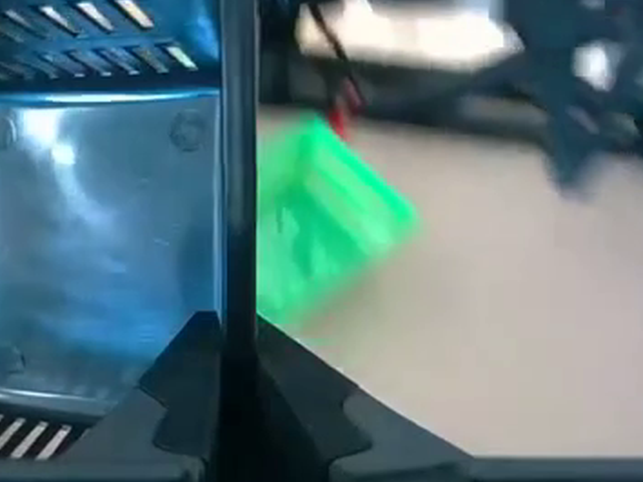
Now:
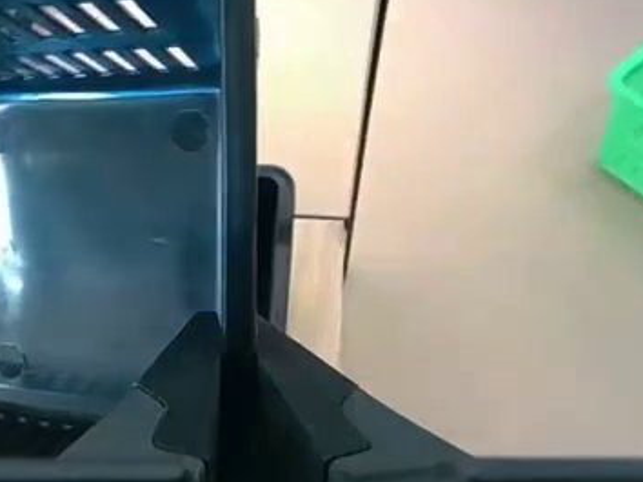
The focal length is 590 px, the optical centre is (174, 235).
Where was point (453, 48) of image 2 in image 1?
hidden
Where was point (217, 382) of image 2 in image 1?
on the gripper
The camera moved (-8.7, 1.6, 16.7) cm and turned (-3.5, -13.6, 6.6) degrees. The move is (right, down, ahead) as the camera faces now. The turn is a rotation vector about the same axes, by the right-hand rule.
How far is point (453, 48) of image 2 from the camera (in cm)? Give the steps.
In image 1: hidden, so can't triangulate
Depth ≈ 37.4 cm
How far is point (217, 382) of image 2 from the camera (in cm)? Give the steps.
In image 1: it moves with the camera, so can't triangulate
Depth ≈ 7.7 cm
